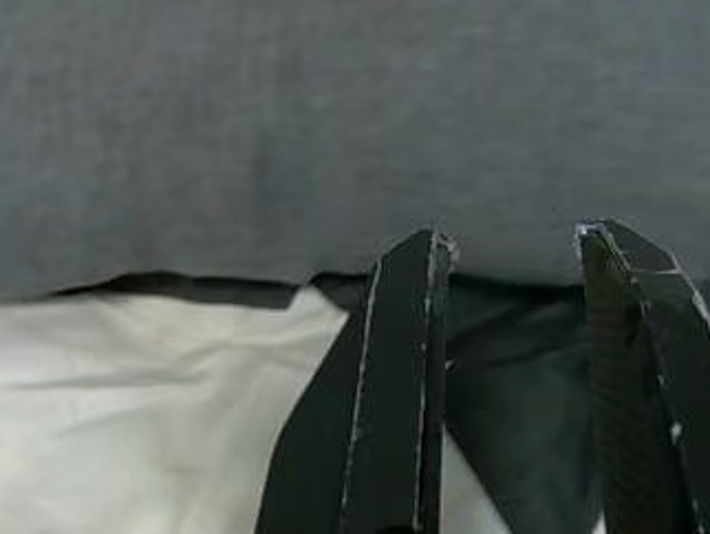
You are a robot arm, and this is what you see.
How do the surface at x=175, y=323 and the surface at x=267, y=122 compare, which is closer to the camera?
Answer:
The surface at x=267, y=122
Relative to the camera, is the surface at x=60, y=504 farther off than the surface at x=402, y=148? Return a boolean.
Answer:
True
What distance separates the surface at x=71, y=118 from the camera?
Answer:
About 23 cm
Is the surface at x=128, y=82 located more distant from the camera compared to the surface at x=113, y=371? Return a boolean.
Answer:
False
